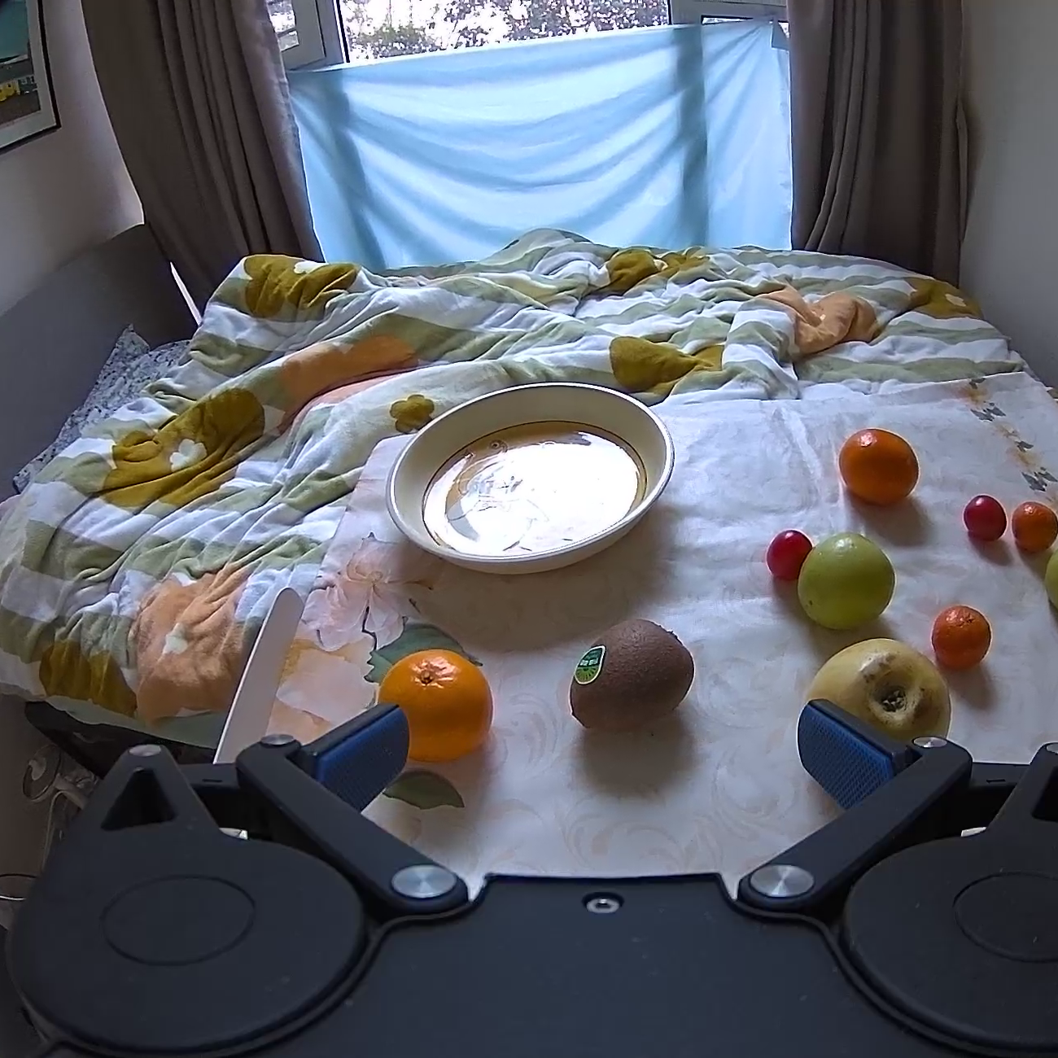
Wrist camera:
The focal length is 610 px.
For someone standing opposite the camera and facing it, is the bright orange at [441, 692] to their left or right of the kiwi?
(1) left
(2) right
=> (2)
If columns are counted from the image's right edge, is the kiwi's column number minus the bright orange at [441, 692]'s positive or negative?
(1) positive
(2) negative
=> (2)
